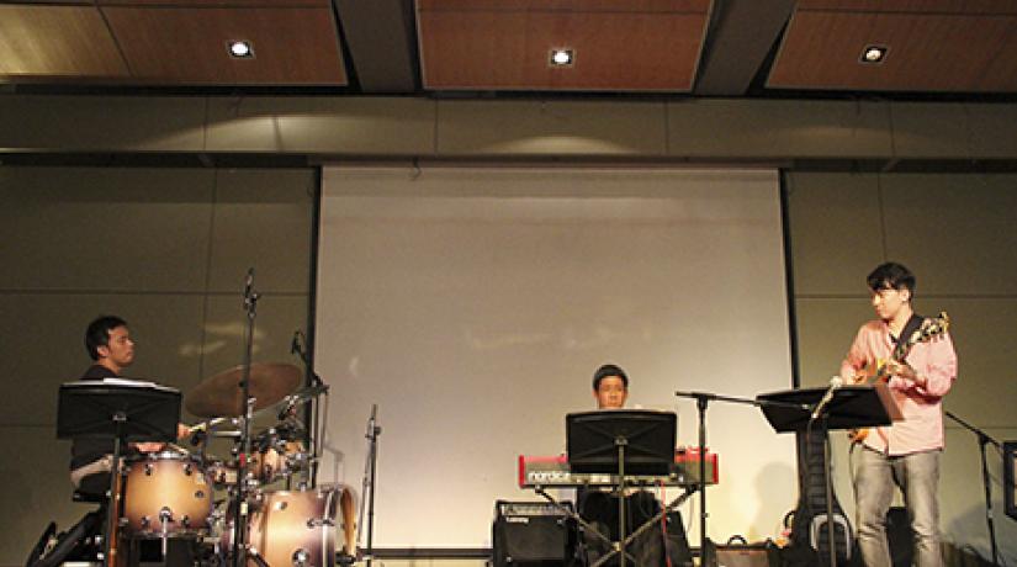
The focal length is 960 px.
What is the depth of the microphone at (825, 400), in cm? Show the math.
Edges: (840, 376), (811, 417)
Actual size across the line of sight ≈ 21.6 cm
Size in pixels = √((840 - 811)² + (417 - 376)²) = 50 px
Distance from the camera = focal length · actual size / size in pixels = 960 · 21.6 / 50 = 414.7 cm
